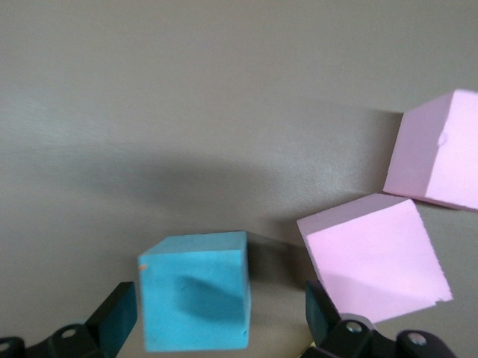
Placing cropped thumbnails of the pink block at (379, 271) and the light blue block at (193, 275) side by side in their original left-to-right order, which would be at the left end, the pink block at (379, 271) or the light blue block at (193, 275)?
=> The light blue block
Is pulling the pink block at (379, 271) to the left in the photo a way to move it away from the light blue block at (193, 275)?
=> No
